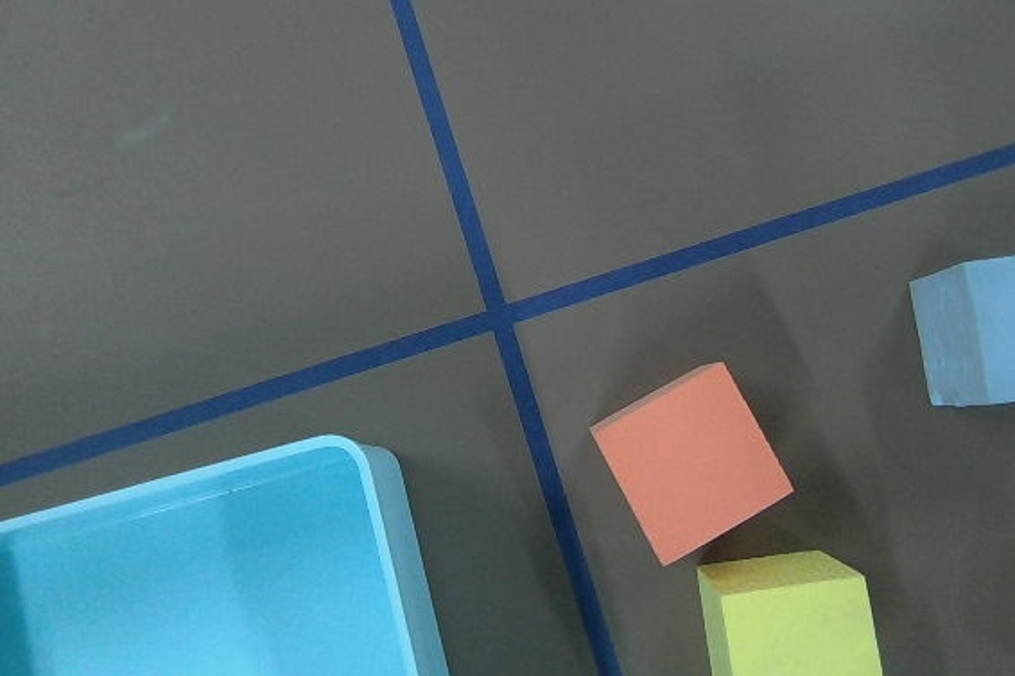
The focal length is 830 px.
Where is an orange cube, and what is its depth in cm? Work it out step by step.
Location: (694, 467)
Opposite edges: (654, 394), (728, 528)
Size in the image = sqrt((728 - 654)^2 + (528 - 394)^2) = 153 px
Physical size ≈ 6.2 cm
Distance from the camera = focal length * physical size / size in the image = 830 * 6.2 / 153 = 33.6 cm
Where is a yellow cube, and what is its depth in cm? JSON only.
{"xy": [791, 635], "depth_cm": 32.9}
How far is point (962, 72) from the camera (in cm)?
43.0
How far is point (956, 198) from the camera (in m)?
0.421
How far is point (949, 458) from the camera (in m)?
0.402
